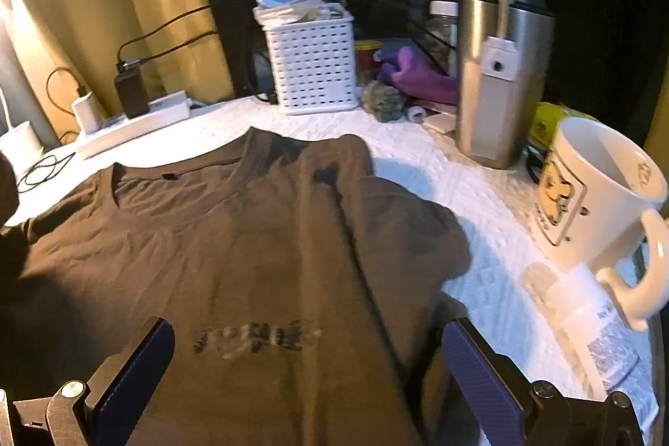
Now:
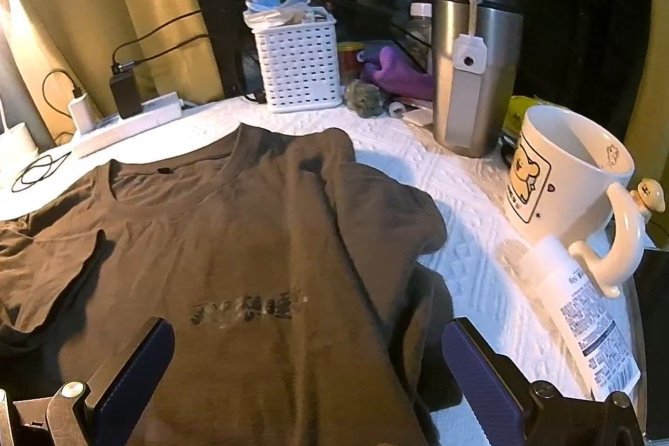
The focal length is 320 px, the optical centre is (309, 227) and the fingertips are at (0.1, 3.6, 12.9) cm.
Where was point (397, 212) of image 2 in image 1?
[419, 236]
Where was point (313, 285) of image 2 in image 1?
[327, 316]
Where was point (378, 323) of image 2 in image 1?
[397, 365]
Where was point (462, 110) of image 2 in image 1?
[489, 119]
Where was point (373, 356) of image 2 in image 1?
[389, 402]
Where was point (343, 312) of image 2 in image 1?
[359, 349]
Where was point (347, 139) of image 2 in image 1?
[364, 148]
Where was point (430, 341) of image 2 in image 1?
[451, 384]
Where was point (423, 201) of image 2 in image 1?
[446, 220]
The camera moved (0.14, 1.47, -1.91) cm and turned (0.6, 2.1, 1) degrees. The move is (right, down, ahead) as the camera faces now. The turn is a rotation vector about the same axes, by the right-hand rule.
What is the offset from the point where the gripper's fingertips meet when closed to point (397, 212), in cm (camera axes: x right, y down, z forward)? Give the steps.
Same point in image 1: (419, 236)
Lens distortion: small
Without the rotation = (419, 236) rotated by (-0.6, -2.1, -1) degrees = (406, 237)
Disparity in y = 237 - 212 = 25 px
Pixels from centre = 237 - 227 = 10 px
Depth = (focal length · move down - pixels from centre · move ahead) / disparity = (320 · 1.47 - 10 · (-1.91)) / 25 = (470.4 - (-19.1)) / 25 = 489.5 / 25 = 19.6 cm
Right of the camera = (x - centre x) · depth / focal length = (397 - 309) · 19.6 / 320 = 5.4 cm
Down from the camera = (y - centre y) · depth / focal length = (212 - 227) · 19.6 / 320 = -0.9 cm
From the fingertips = (right, down, depth) - fingertips = (5.4, -0.9, 19.6) - (0.1, 3.6, 12.9) = (5.3, -4.5, 6.7) cm
Between the fingers? no
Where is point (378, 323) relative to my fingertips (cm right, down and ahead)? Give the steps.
Same point in image 1: (397, 365)
Lens distortion: too large to triangulate
Depth by eye ≈ 14.5 cm
Right of the camera ≈ 3.3 cm
Down from the camera ≈ 4.6 cm
From the fingertips = (right, down, depth) - fingertips = (3.3, 4.6, 14.5) - (0.1, 3.6, 12.9) = (3.2, 1.0, 1.6) cm
Between the fingers? maybe
